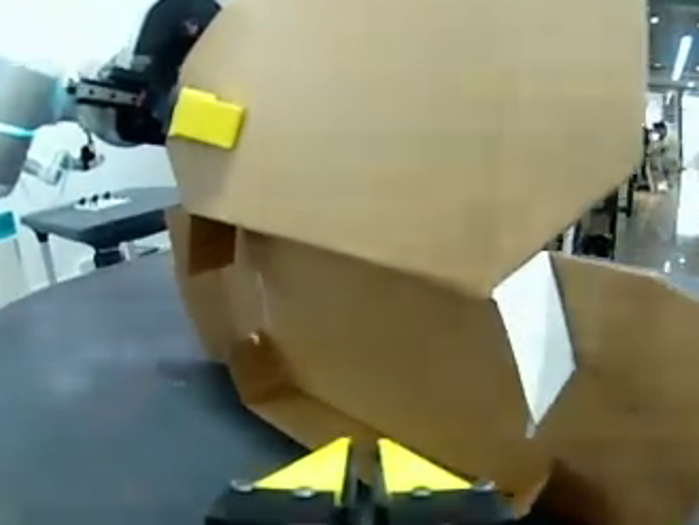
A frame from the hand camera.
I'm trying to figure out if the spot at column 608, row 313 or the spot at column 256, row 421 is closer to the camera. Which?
The spot at column 608, row 313.

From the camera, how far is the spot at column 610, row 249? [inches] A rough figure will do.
96 inches.

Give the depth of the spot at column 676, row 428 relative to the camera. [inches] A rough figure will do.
5 inches.

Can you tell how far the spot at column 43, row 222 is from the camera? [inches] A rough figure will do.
58 inches.

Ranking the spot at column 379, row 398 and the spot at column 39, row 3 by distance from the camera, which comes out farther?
The spot at column 39, row 3.

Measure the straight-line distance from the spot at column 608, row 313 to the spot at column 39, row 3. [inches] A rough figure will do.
140 inches.

